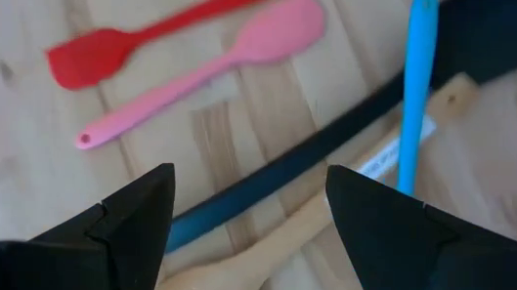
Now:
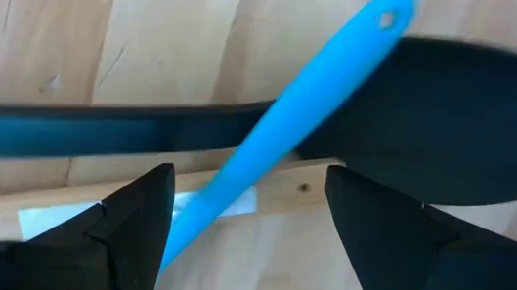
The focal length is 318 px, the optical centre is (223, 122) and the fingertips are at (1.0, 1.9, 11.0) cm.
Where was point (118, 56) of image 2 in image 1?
[316, 104]
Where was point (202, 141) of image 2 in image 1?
[380, 110]
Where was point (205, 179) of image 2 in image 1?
[401, 127]
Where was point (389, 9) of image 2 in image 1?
out of view
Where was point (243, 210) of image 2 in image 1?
[429, 131]
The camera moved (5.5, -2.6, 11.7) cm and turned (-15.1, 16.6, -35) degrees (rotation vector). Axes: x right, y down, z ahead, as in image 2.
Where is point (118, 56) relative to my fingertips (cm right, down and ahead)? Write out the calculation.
Same point in image 1: (316, 104)
Lens distortion: small
Corrected for the turn = (316, 104) rotated by (15.1, -16.6, 35) degrees = (246, 54)
Disparity in x = 246 - 118 = 128 px
Pixels from centre = 246 - 223 = 23 px
Depth = (focal length · move right - pixels from centre · move ahead) / disparity = (318 · 5.5 - 23 · 11.7) / 128 = (1749 - 269.1) / 128 = 1479.9 / 128 = 11.6 cm
Right of the camera = (x - centre x) · depth / focal length = (118 - 223) · 11.6 / 318 = -3.8 cm
Down from the camera = (y - centre y) · depth / focal length = (56 - 122) · 11.6 / 318 = -2.4 cm
From the fingertips = (right, down, depth) - fingertips = (-3.8, -2.4, 11.6) - (1.0, 1.9, 11.0) = (-4.8, -4.3, 0.6) cm
If I closed now, would that point be between the fingertips? no
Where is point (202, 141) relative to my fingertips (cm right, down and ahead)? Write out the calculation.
Same point in image 1: (380, 110)
Lens distortion: small
Corrected for the turn = (380, 110) rotated by (15.1, -16.6, 35) degrees = (287, 93)
Disparity in x = 287 - 202 = 85 px
Pixels from centre = 287 - 223 = 64 px
Depth = (focal length · move right - pixels from centre · move ahead) / disparity = (318 · 5.5 - 64 · 11.7) / 85 = (1749 - 748.8) / 85 = 1000.2 / 85 = 11.8 cm
Right of the camera = (x - centre x) · depth / focal length = (202 - 223) · 11.8 / 318 = -0.8 cm
Down from the camera = (y - centre y) · depth / focal length = (141 - 122) · 11.8 / 318 = 0.7 cm
From the fingertips = (right, down, depth) - fingertips = (-0.8, 0.7, 11.8) - (1.0, 1.9, 11.0) = (-1.8, -1.2, 0.8) cm
If I closed now, would that point be between the fingertips? maybe
